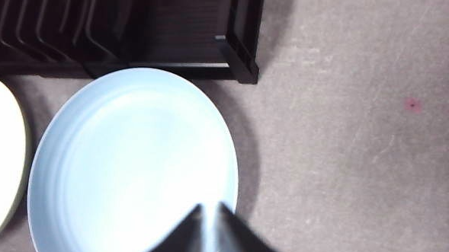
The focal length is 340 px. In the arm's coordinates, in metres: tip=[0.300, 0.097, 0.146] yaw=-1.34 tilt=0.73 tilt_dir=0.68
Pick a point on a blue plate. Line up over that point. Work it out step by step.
Blue plate: at (133, 170)
Spot straight below the gripper: (274, 226)
Error right in the image ≈ -0.129 m
Error up in the image ≈ 0.051 m
Image right, in the arm's axes = (cos(yaw), sin(yaw)) = (cos(-1.34), sin(-1.34)) = (0.229, -0.973)
Image up, in the arm's axes = (-sin(yaw), cos(yaw)) = (0.973, 0.229)
Move = error right × image right + error up × image up = -0.129 × (0.229, -0.973) + 0.051 × (0.973, 0.229) = (0.020, 0.137) m
Goal = tip + move = (0.300, 0.097) + (0.020, 0.137) = (0.320, 0.234) m
Distance to move = √(0.020² + 0.137²) = 0.138 m
Lined up to begin with (within 0.02 m)? 0.138 ≥ 0.02, so no
